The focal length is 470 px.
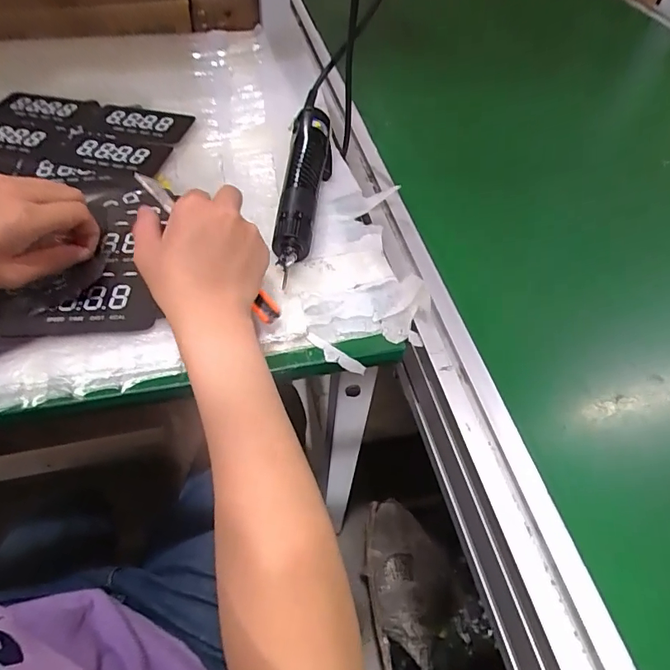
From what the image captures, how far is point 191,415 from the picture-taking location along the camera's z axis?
93.6 cm

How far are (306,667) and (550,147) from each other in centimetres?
105.7

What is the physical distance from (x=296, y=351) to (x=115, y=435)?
0.832m

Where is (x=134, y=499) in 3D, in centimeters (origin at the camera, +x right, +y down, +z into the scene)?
(-44.3, 36.3, 103.3)

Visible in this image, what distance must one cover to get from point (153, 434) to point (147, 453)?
0.046 metres

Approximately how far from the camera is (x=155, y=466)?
1041mm

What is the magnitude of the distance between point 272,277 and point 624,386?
142.7 cm

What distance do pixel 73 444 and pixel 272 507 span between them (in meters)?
0.940

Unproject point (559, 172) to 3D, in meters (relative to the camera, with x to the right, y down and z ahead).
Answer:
(0.506, -0.368, 1.057)

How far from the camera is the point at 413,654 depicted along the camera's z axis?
82.4cm

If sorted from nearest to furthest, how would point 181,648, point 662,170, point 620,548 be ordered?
point 181,648 → point 662,170 → point 620,548

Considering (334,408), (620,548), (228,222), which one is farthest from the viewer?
(620,548)

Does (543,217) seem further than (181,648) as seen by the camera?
Yes

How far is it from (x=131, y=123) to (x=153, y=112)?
0.091ft

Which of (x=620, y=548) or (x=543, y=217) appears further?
(x=620, y=548)

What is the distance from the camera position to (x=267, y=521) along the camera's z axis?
259 millimetres

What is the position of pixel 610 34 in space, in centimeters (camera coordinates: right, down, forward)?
(47.2, -51.6, 80.3)

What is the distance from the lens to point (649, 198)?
3.712 feet

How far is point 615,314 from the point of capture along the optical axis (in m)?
1.360

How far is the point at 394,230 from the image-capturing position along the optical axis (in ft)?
1.536

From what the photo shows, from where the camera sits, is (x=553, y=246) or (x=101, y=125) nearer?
(x=101, y=125)

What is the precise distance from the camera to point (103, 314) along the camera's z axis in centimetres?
36.1

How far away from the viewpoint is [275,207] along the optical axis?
453 mm
